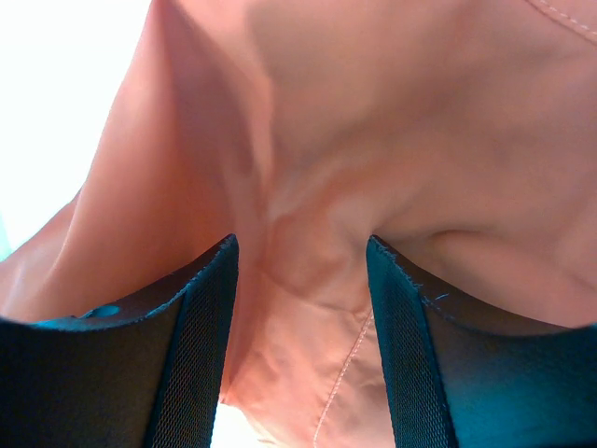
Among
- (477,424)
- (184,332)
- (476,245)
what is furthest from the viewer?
(476,245)

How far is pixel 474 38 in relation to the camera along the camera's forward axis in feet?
0.38

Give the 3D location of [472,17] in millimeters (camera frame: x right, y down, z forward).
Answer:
(53, -63, 112)

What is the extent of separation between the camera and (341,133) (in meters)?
0.14

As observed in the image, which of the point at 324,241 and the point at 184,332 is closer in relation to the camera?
the point at 184,332

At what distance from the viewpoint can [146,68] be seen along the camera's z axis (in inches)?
6.27

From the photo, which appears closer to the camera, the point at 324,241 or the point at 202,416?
the point at 202,416

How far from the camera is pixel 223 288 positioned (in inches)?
4.89

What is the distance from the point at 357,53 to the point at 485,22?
0.138ft

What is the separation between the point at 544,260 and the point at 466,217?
0.094 feet

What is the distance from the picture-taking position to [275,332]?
190 millimetres

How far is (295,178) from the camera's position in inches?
6.23

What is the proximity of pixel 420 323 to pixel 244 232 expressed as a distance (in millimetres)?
105

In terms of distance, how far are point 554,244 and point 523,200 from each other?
1.8 centimetres

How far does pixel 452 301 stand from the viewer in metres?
0.09

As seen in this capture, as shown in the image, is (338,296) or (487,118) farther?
(338,296)

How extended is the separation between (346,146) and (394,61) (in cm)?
3.5

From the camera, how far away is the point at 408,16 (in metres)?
0.12

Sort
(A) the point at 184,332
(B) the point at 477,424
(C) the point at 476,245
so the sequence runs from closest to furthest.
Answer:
(B) the point at 477,424
(A) the point at 184,332
(C) the point at 476,245

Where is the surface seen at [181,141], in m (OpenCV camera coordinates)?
(-0.055, -0.036, 0.165)

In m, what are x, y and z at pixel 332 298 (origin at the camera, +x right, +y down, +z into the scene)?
(0.014, 0.036, 0.167)

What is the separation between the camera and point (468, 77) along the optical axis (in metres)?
0.12

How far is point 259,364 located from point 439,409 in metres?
0.14
